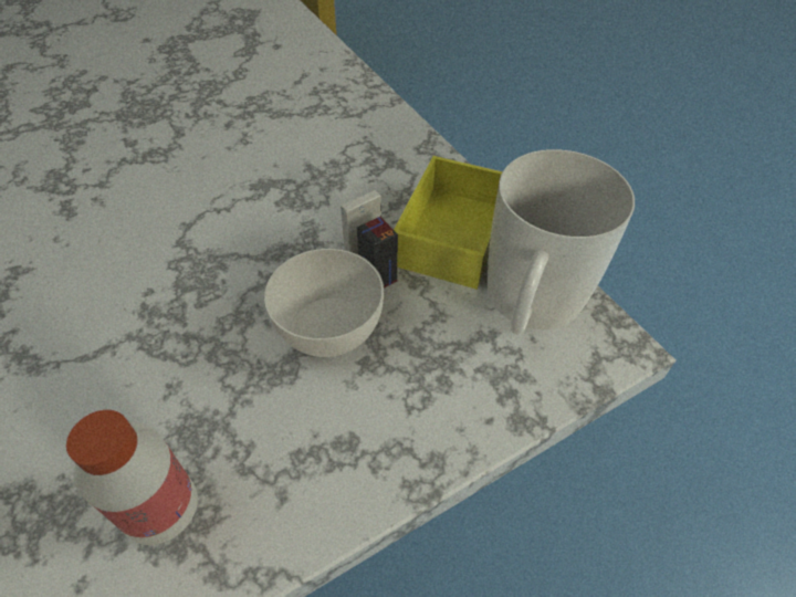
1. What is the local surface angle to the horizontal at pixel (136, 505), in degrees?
90
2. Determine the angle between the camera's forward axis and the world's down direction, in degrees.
39
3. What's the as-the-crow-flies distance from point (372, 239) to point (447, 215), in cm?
12.1
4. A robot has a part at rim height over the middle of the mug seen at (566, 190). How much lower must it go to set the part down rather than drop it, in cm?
10.3
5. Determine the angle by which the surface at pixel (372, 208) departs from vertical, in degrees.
0
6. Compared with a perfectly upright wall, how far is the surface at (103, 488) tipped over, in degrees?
28
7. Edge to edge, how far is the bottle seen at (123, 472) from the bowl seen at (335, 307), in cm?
10.3
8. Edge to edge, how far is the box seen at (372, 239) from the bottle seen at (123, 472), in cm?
19.7
